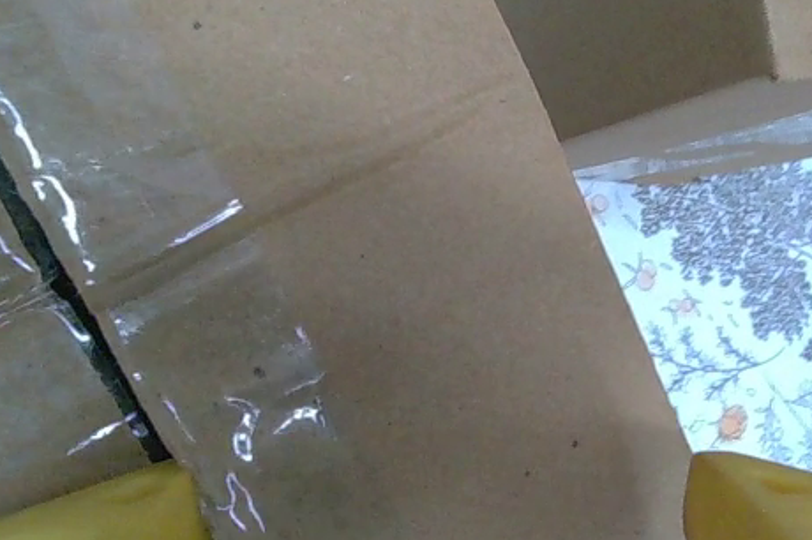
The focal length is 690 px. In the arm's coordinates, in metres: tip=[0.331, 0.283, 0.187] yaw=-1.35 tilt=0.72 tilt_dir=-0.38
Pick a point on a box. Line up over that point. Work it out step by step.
Box: at (216, 27)
Spot straight below the gripper: (456, 488)
Gap right in the image ≈ -0.034 m
Gap up in the image ≈ 0.060 m
Image right, in the arm's axes = (cos(yaw), sin(yaw)) = (cos(-1.35), sin(-1.35)) = (0.219, -0.976)
Image up, in the arm's axes = (-sin(yaw), cos(yaw)) = (0.976, 0.219)
Move = gap right · image right + gap up · image up = -0.034 · (0.219, -0.976) + 0.060 · (0.976, 0.219) = (0.051, 0.046) m
New position = tip + move = (0.331, 0.283) + (0.051, 0.046) = (0.382, 0.329) m
Length of the move = √(0.051² + 0.046²) = 0.069 m
Lined up before the move (within 0.02 m)? 0.069 ≥ 0.02, so no
